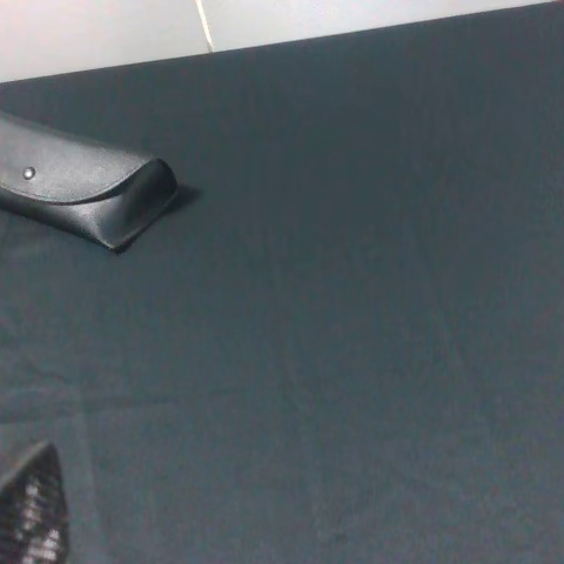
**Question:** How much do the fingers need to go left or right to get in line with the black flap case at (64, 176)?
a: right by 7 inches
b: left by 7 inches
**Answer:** b

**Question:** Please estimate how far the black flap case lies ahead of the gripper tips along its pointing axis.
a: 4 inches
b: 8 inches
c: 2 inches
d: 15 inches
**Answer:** d

